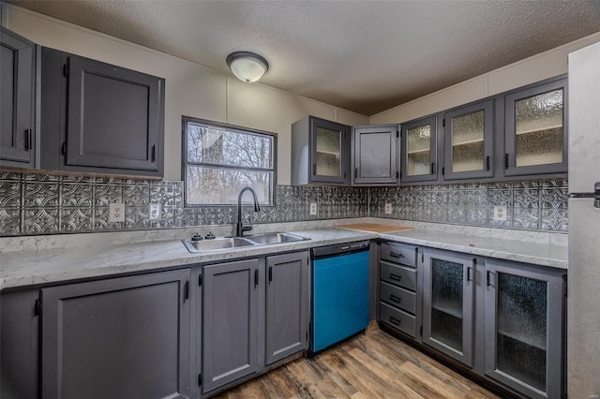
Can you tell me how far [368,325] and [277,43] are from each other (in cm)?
253

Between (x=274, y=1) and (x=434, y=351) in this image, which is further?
(x=434, y=351)

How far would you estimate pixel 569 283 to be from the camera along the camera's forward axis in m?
1.20

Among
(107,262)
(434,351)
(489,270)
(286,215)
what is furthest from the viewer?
(286,215)

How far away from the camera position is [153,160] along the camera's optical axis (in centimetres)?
158

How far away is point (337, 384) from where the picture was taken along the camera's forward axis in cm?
163

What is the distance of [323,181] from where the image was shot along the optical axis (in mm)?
2459

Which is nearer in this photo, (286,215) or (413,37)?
(413,37)

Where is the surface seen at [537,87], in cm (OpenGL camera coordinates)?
(161, 76, -164)

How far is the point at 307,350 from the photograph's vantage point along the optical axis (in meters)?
1.90

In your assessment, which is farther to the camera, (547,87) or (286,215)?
(286,215)

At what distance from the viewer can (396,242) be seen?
2182 mm

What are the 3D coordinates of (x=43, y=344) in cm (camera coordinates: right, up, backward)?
(-111, -62, -104)

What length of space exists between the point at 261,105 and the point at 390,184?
1.57 metres

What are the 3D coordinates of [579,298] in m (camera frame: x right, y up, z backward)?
(1.34, -0.47, -1.15)

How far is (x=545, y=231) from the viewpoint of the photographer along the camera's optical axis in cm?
181

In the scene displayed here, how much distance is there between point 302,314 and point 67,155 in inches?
70.3

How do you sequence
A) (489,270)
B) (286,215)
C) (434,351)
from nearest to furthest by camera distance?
(489,270) < (434,351) < (286,215)

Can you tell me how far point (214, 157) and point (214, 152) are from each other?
51 mm

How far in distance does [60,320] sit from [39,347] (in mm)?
119

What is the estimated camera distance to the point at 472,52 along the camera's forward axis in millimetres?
1864

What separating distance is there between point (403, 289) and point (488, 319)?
0.62 metres

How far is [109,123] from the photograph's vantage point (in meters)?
1.43
